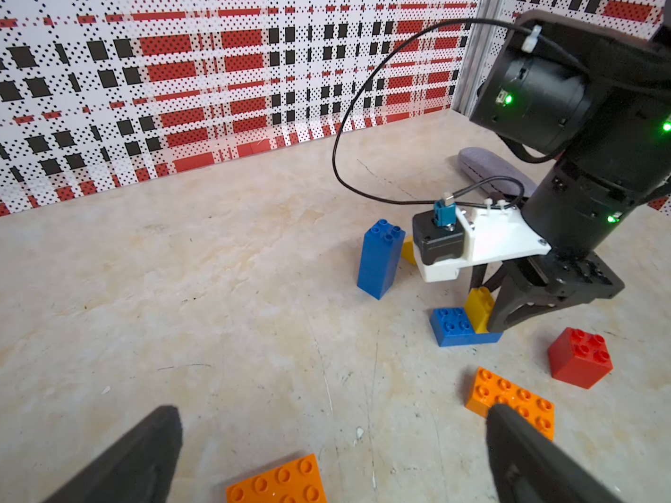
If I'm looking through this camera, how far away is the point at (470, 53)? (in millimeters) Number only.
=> 763
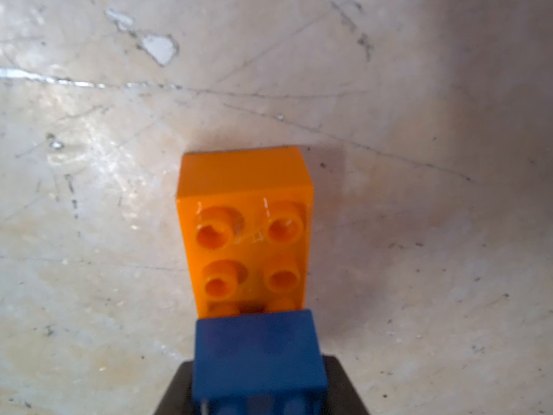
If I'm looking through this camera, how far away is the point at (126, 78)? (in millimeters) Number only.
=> 77
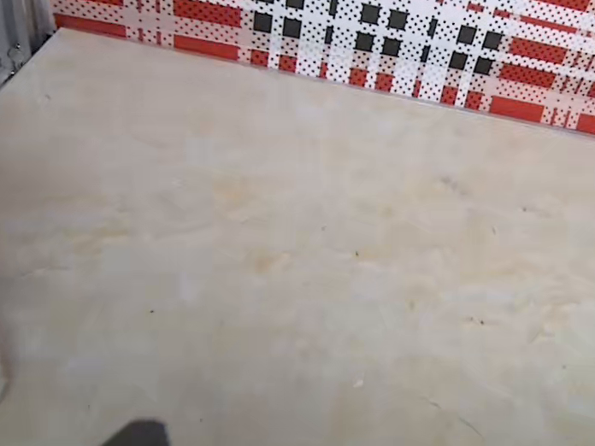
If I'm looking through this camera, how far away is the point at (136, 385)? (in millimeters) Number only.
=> 392
